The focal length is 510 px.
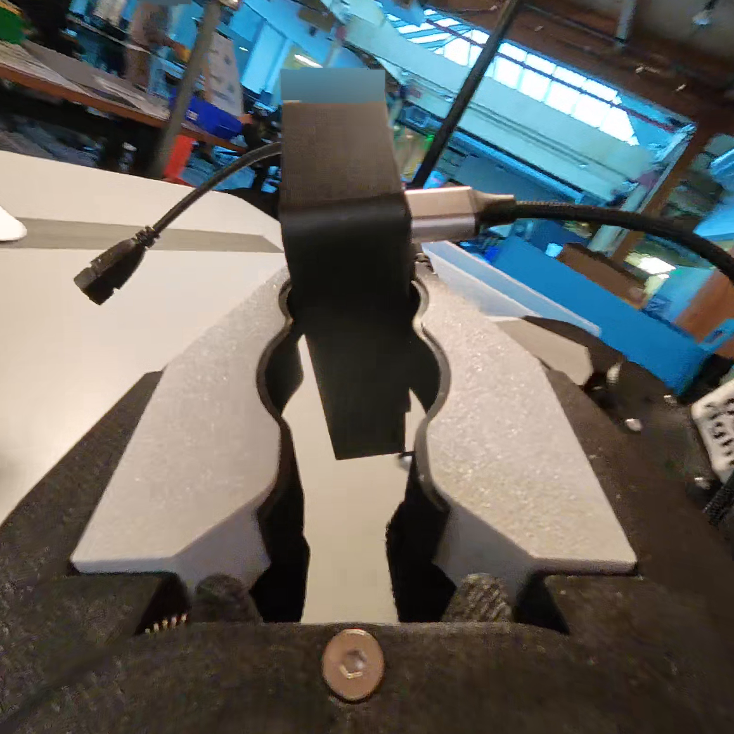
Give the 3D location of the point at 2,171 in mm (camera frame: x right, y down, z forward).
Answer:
(-321, -174, 419)

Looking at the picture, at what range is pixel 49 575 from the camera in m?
0.064

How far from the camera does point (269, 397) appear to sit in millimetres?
99

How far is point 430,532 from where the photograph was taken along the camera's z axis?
0.075 meters

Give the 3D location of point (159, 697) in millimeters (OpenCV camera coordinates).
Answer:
(-20, 31, 51)

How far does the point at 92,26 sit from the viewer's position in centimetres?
434.0

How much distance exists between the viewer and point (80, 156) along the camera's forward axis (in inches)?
143.18

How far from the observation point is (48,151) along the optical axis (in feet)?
11.000

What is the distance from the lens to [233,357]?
0.097 m

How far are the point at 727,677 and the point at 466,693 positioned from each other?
0.028m

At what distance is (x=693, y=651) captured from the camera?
0.060 metres

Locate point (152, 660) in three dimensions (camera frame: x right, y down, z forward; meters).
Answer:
(-0.022, 0.029, 0.053)

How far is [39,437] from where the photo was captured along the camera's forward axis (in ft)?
0.689
